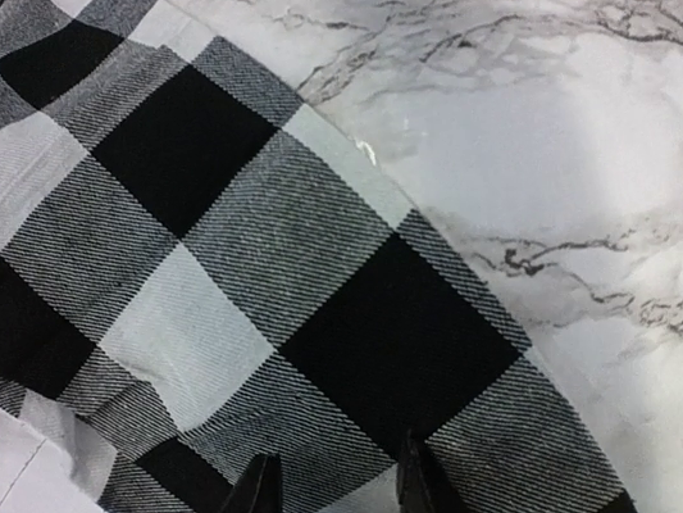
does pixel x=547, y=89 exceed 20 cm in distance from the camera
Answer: Nope.
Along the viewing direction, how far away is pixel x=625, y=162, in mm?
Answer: Approx. 90 mm.
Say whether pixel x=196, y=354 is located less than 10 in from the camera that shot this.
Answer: Yep.
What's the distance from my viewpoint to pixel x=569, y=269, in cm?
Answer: Approx. 9.3 cm.
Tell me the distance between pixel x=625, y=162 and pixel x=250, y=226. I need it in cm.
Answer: Approx. 9.4 cm.
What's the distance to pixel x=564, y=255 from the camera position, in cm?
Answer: Approx. 9.3 cm.
